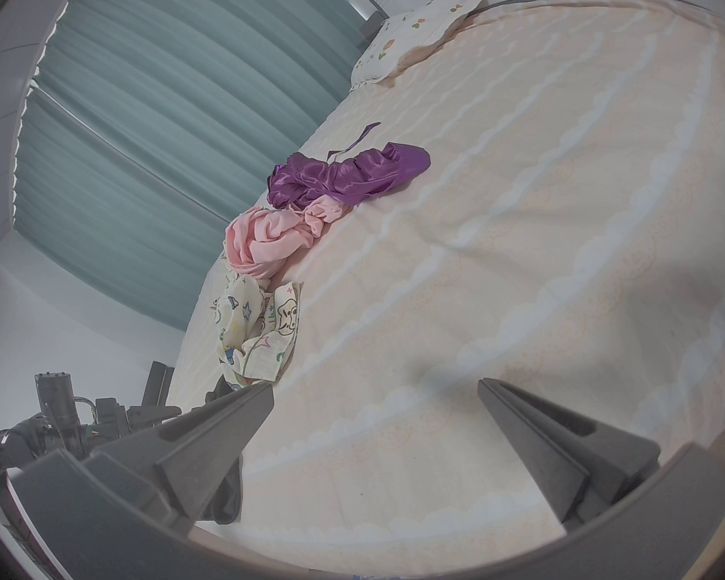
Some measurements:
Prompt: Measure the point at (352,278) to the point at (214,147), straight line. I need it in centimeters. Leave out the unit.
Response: 167.0

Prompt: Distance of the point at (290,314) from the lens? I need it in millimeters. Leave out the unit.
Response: 289

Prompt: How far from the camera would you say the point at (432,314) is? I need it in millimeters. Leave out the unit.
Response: 151

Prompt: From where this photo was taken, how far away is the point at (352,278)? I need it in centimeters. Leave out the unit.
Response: 23.2

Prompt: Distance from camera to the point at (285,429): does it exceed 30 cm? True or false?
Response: false

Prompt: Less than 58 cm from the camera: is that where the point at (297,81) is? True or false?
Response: false

